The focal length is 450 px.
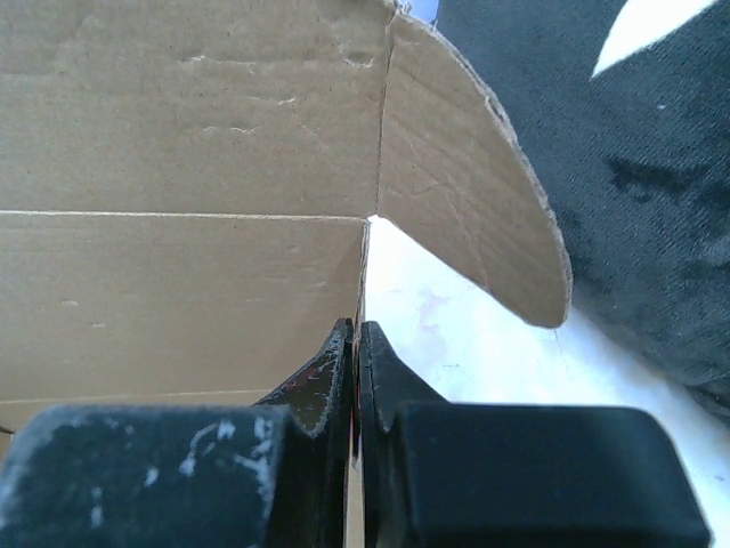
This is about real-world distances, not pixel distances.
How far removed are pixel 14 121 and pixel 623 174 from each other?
26.3cm

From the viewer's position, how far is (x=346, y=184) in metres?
0.131

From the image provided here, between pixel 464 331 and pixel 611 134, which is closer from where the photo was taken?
pixel 611 134

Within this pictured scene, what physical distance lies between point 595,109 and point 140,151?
22.4 cm

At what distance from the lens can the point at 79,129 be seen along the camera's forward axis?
0.114 metres

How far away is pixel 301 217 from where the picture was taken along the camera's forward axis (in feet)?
0.460

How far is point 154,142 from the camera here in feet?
0.386

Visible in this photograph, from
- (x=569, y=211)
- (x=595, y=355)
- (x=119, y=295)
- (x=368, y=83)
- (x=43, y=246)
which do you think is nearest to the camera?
(x=368, y=83)

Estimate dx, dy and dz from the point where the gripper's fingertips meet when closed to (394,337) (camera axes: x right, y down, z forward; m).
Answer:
(0.028, 0.029, 0.220)

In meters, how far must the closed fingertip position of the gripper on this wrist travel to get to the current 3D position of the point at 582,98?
0.191

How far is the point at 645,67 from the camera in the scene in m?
0.216

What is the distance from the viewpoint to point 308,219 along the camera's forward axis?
141mm

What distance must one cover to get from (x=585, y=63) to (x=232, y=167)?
0.205 m

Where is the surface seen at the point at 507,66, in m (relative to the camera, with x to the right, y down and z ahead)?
(0.085, -0.126, 0.266)

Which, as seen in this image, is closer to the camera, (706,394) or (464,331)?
(706,394)

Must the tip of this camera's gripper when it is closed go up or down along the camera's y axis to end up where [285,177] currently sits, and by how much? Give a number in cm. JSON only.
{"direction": "up", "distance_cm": 4.9}

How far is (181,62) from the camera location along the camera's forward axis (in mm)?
103

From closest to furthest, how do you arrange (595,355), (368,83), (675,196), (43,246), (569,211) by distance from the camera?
(368,83), (43,246), (675,196), (569,211), (595,355)

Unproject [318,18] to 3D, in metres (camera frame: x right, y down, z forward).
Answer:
(-0.010, -0.057, 0.097)

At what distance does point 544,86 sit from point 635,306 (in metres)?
0.149

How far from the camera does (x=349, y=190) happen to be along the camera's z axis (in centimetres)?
13.3

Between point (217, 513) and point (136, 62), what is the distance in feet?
0.351

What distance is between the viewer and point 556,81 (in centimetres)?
24.6

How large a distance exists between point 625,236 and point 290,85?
0.744ft

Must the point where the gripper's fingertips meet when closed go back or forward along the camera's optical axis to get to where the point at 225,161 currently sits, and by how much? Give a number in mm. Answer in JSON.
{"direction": "back", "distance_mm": 26}

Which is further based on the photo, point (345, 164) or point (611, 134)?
point (611, 134)

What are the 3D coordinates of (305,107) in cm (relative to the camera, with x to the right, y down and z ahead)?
(-1.5, -4.3, 11.2)
